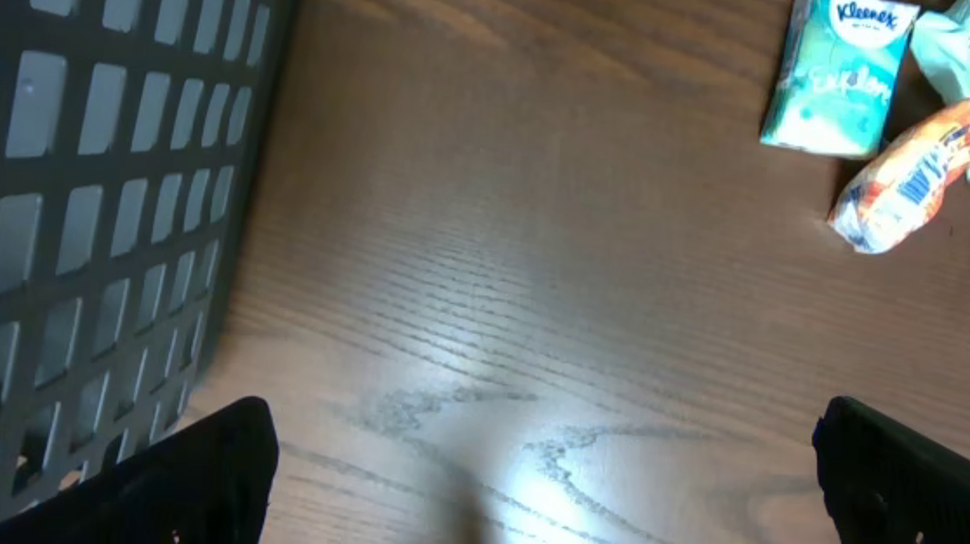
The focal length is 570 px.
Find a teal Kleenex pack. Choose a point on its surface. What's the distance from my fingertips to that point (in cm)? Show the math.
Where the fingertips would meet: at (533, 432), depth ≈ 9.5 cm
Teal Kleenex pack: at (850, 28), depth ≈ 25.6 cm
Ahead = object depth - fingertip depth = 25.6 - 9.5 = 16.1 cm
Right of the fingertips ≈ 14.3 cm
Down from the fingertips ≈ -12.7 cm
Straight-line distance = √(ahead² + right² + down²) = √(16.1² + 14.3² + (-12.7)²) = 25.0 cm
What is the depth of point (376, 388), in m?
0.317
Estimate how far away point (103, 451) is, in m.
0.212
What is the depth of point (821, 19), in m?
0.257
